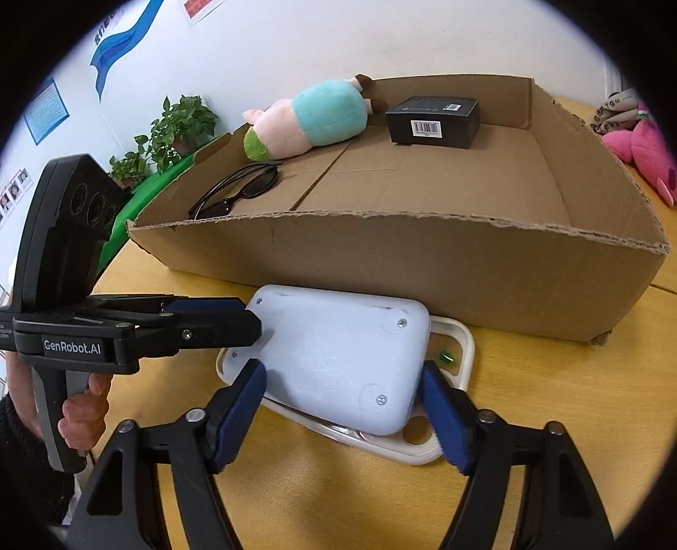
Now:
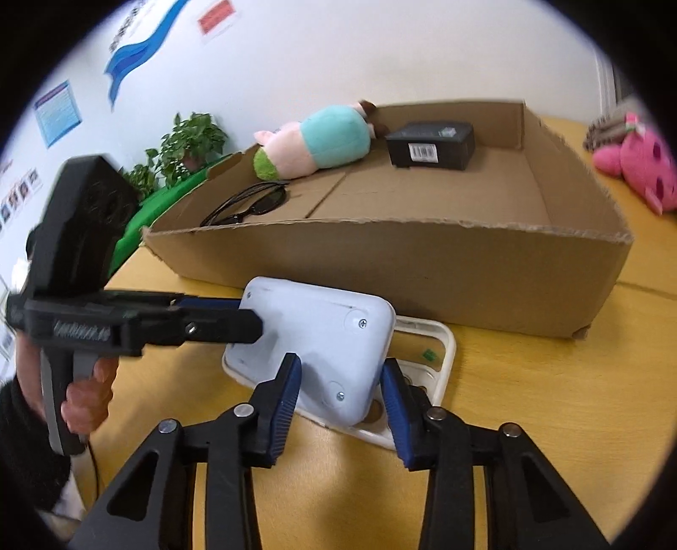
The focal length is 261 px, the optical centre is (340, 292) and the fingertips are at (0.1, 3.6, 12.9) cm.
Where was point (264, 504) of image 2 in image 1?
[254, 510]
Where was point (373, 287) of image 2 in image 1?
[381, 285]
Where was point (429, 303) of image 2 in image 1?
[443, 304]
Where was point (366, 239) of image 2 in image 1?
[371, 235]
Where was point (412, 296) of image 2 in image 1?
[424, 296]
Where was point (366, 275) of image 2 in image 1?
[372, 272]
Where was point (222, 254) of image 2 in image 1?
[207, 248]
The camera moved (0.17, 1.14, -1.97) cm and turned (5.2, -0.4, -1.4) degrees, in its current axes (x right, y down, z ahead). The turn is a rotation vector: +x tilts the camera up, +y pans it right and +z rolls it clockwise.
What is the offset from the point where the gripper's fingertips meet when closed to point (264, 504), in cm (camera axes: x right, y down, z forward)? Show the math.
Same point in image 1: (254, 510)
Lens distortion: too large to triangulate
Depth ~ 10.3 cm
Right of the camera ~ -4.2 cm
Down from the camera ~ 11.6 cm
Offset = (right, down, depth) - fingertips = (-4.2, 11.6, 10.3) - (0.1, 3.6, 12.9) = (-4.3, 8.0, -2.6) cm
If I closed now, would that point be between the fingertips? no
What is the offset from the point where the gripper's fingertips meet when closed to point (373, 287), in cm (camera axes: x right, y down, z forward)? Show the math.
Same point in image 1: (381, 285)
Lens distortion: small
With the camera's turn undone = (381, 285) rotated by (-5.2, 0.4, 1.4) degrees = (383, 310)
Disparity in y = 310 - 287 = 23 px
Pixels from centre = 310 - 292 = 18 px
Depth = (focal length * move down - pixels from centre * move ahead) / disparity = (261 * 1.14 - 18 * (-1.97)) / 23 = (297.54 - (-35.46)) / 23 = 333 / 23 = 14.5 cm
Right of the camera = (x - centre x) * depth / focal length = (373 - 340) * 14.5 / 261 = 1.8 cm
Down from the camera = (y - centre y) * depth / focal length = (287 - 292) * 14.5 / 261 = -0.3 cm
Offset = (right, down, depth) - fingertips = (1.8, -0.3, 14.5) - (0.1, 3.6, 12.9) = (1.7, -3.9, 1.6) cm
If I closed now, would that point be between the fingertips? no
